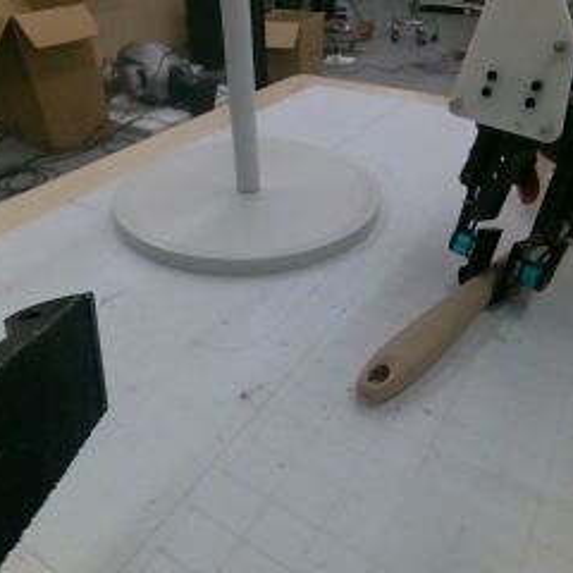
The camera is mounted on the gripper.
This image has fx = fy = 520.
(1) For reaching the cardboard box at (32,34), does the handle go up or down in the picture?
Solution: Up.
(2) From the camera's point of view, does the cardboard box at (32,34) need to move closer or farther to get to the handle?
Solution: Closer.
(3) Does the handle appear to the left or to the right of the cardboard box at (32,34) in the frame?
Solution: Right.
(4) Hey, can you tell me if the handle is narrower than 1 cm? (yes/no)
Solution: No.
